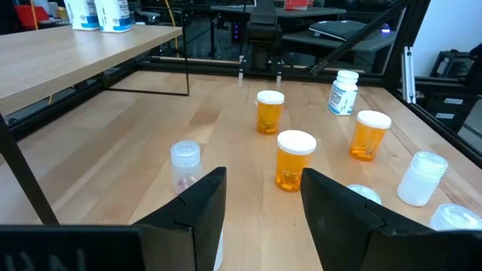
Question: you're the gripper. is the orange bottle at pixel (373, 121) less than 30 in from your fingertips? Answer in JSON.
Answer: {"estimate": true}

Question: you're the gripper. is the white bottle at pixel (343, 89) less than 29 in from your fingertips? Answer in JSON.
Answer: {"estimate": true}

